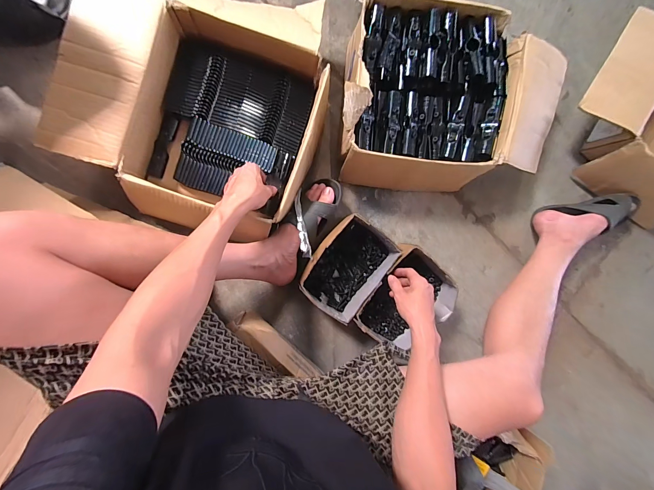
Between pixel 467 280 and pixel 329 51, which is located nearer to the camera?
pixel 329 51

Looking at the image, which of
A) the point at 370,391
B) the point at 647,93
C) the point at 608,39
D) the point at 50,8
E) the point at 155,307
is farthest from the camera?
the point at 608,39

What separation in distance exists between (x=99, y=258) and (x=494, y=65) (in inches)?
30.08

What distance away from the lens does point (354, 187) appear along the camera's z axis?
0.707 meters

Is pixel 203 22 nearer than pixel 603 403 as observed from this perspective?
Yes

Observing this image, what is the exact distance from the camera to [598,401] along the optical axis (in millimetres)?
827

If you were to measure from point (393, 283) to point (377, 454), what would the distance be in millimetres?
286

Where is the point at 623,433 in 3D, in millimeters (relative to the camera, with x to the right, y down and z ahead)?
(821, 523, 836)

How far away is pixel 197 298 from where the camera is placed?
0.368 metres

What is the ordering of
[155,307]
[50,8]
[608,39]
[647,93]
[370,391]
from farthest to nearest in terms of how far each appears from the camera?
[608,39]
[647,93]
[50,8]
[370,391]
[155,307]

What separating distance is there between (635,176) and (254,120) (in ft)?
2.857

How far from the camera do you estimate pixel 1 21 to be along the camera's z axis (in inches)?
22.15

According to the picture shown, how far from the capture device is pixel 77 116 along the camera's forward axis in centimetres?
50.0

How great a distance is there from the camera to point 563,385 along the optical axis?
32.74 inches

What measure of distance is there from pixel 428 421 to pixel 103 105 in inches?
28.15

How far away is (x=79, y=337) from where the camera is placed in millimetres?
342

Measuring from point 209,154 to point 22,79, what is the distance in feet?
1.367

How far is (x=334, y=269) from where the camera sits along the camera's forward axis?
705mm

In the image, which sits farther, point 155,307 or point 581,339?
point 581,339

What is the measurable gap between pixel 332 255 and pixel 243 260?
0.216 meters

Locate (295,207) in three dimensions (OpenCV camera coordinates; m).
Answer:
(-0.064, -0.076, 0.611)

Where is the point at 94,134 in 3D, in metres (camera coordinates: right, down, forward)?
(-0.386, -0.184, 0.501)

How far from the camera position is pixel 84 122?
1.645 feet
